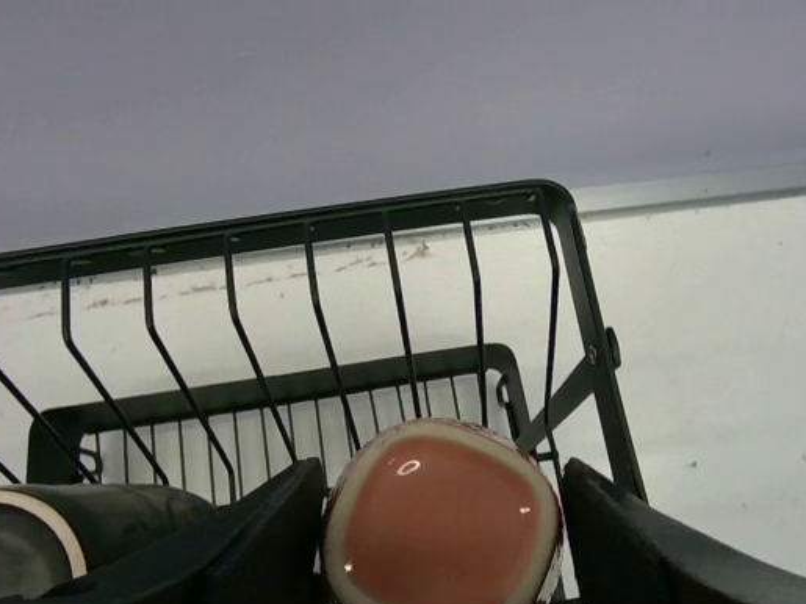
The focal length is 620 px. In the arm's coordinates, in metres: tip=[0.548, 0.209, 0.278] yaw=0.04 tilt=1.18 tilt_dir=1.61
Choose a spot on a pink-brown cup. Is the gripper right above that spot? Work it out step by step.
Pink-brown cup: pixel (440, 534)
Going straight down, the gripper lands at: (438, 459)
Gap right in the picture ≈ 0.001 m
Gap up in the picture ≈ -0.019 m
Picture right, in the arm's axes = (cos(yaw), sin(yaw)) = (cos(0.04), sin(0.04)) = (0.999, 0.040)
Picture up, in the arm's axes = (-sin(yaw), cos(yaw)) = (-0.040, 0.999)
Move = gap right × picture right + gap up × picture up = 0.001 × (0.999, 0.040) + (-0.019) × (-0.040, 0.999) = (0.002, -0.019) m
Target = tip + move = (0.548, 0.209) + (0.002, -0.019) = (0.550, 0.190) m
Length of the move = √(0.002² + (-0.019)²) = 0.019 m
Lined up (within 0.02 m)? 0.019 < 0.02, so yes
